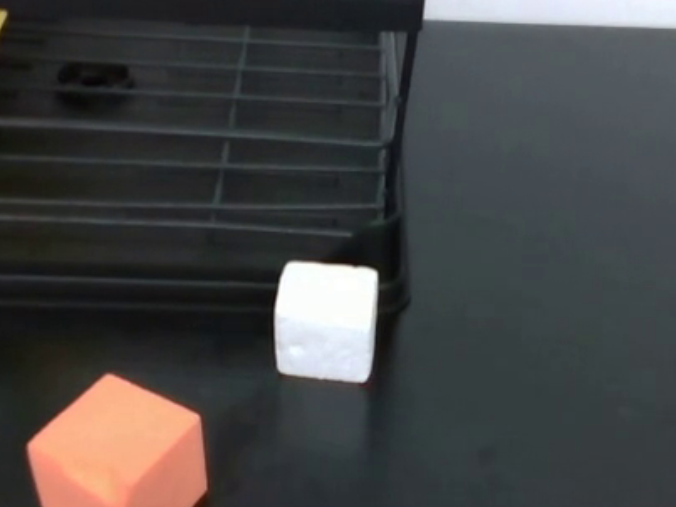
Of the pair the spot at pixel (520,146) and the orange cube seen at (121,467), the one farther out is the spot at pixel (520,146).
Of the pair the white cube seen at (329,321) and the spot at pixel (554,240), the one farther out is the spot at pixel (554,240).
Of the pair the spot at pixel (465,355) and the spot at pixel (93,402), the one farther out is the spot at pixel (465,355).
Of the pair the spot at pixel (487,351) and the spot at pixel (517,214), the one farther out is the spot at pixel (517,214).
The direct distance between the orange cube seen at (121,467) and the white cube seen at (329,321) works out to 0.085 metres.
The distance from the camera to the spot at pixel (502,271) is 0.379 metres.
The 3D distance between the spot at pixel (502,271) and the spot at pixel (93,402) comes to 0.169 metres.
